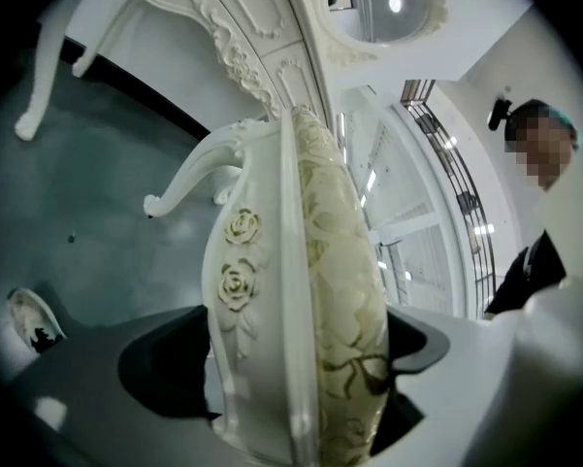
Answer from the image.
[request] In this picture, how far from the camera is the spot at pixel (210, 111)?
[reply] The depth of the spot at pixel (210, 111) is 0.629m.
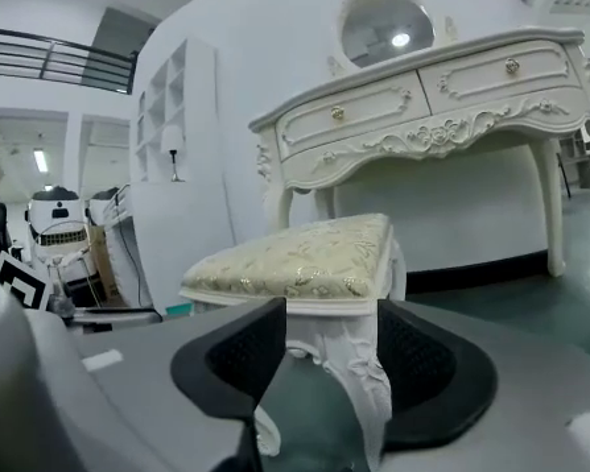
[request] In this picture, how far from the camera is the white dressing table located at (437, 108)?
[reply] The depth of the white dressing table located at (437, 108) is 0.292m.
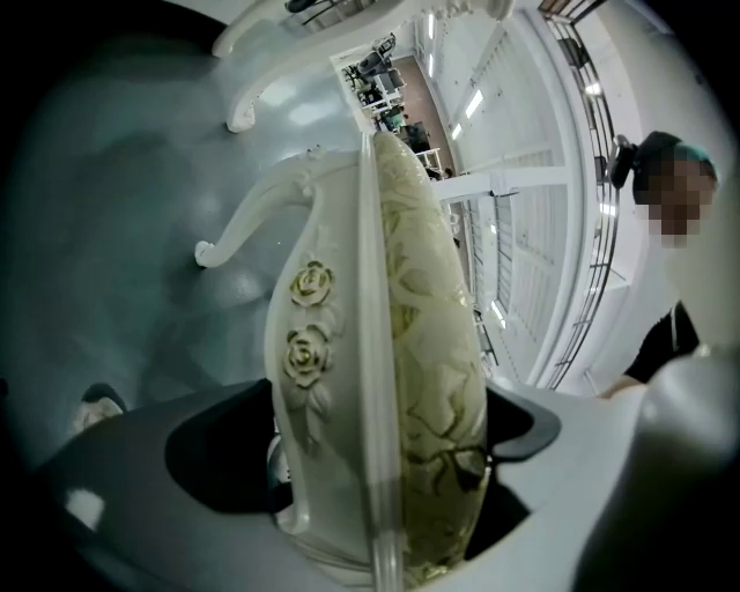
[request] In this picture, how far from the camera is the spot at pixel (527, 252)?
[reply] The depth of the spot at pixel (527, 252) is 2.818m.
